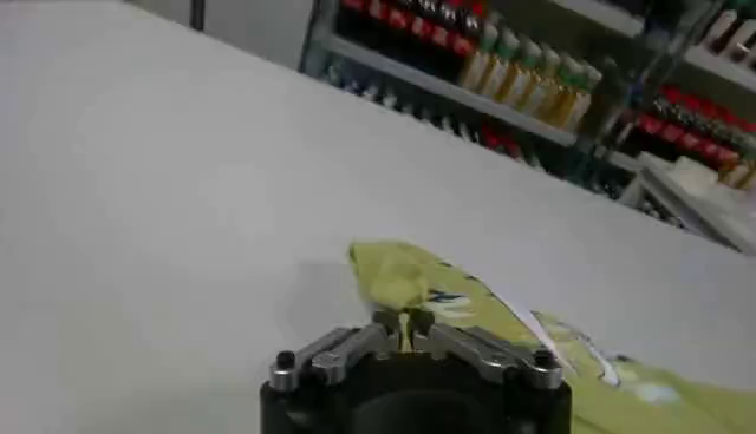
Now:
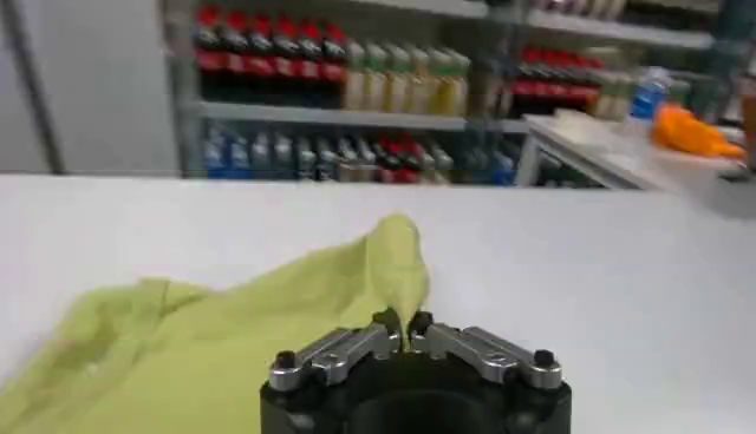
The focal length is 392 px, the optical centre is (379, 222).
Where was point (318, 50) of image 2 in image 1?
[453, 18]
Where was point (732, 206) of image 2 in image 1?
out of view
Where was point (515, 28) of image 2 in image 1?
[665, 60]
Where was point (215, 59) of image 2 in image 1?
[359, 0]
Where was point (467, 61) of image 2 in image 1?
[598, 78]
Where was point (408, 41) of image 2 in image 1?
[545, 39]
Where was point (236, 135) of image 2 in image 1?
[351, 78]
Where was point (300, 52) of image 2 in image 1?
[435, 15]
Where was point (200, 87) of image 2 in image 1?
[336, 23]
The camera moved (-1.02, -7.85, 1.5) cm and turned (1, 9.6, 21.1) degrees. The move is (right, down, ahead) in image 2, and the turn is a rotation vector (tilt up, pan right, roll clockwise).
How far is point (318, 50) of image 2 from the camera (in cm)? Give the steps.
In image 1: (453, 18)
Lens distortion: small
With the camera's turn undone = (453, 18) rotated by (-1, -9.6, -21.1) degrees = (312, 26)
Parallax in y = 26 - 50 = -24 px
Pixels from centre = 26 - 222 = -196 px
Depth = (focal length * move down - pixels from centre * move ahead) / parallax = (392 * (-7.85) - (-196) * 1.5) / (-24) = (-3077.2 - (-294)) / (-24) = -2783.2 / (-24) = 116.0 cm
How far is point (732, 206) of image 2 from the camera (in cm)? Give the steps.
In image 1: out of view, so can't triangulate
Depth by eye: about 74.1 cm
